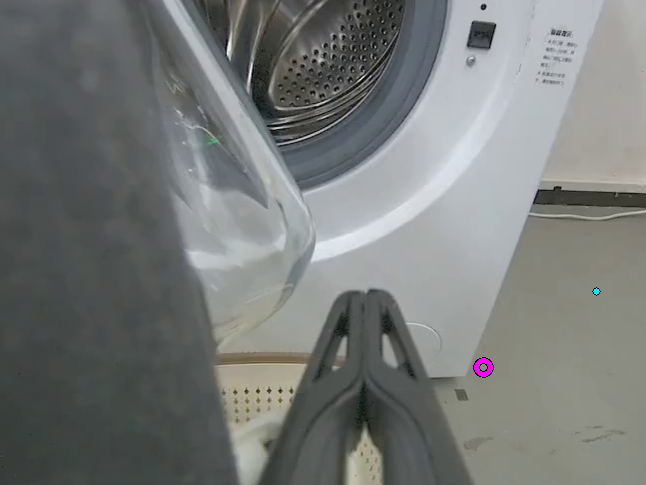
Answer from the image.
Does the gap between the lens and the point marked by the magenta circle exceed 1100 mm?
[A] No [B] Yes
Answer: A
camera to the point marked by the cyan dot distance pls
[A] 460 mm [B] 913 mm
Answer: B
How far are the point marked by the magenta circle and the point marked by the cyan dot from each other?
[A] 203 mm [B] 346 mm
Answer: B
